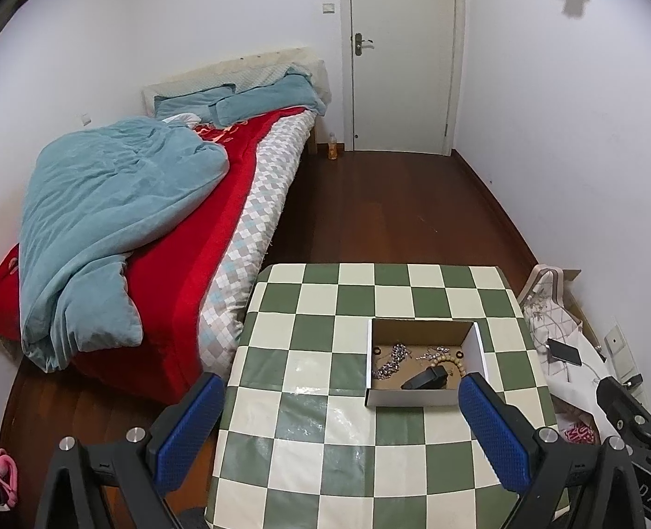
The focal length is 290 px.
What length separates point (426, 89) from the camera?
188.5cm

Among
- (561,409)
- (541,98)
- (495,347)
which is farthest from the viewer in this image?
(541,98)

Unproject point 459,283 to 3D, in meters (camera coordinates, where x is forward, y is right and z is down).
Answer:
(0.574, 0.292, 0.037)

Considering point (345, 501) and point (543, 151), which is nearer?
point (345, 501)

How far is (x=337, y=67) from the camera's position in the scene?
1829 mm

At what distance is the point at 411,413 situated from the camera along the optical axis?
38.2 centimetres

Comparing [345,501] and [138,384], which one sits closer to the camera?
[345,501]

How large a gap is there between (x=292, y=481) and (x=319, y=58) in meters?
2.35

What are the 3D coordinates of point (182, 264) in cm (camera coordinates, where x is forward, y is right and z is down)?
(59.4, -32.6, -0.5)

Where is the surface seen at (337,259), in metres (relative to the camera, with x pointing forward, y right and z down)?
(1.317, 0.057, -0.023)

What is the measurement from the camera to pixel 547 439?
0.177ft

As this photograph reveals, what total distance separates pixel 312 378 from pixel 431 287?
0.31m

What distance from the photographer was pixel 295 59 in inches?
68.71

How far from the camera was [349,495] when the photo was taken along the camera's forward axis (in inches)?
11.64

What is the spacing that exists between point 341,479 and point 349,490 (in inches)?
0.82

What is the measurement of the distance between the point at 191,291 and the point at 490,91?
1.99 meters

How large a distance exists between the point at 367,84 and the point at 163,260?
80.58 inches

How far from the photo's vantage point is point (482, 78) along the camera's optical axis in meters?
1.44

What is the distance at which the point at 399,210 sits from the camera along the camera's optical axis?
1.61 m

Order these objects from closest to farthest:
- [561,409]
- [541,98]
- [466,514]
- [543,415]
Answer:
[466,514] → [543,415] → [561,409] → [541,98]

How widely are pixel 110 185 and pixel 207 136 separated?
973 mm

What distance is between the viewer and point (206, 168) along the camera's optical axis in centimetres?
82.7

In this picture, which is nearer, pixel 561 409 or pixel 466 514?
pixel 466 514
